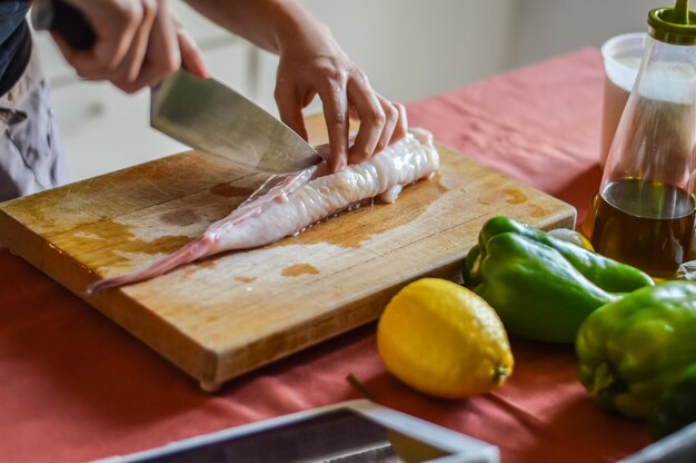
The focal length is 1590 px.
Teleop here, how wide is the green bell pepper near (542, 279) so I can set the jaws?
7.3 centimetres
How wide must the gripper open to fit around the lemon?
7.5 centimetres
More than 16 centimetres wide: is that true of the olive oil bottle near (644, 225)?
no
